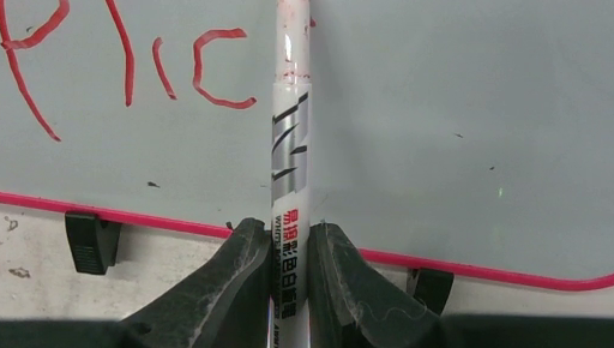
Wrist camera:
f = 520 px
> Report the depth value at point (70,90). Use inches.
6.7
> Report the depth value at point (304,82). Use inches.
5.1
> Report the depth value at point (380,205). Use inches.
7.2
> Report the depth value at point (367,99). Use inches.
6.1
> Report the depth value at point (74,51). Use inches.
6.3
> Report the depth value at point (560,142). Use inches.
6.0
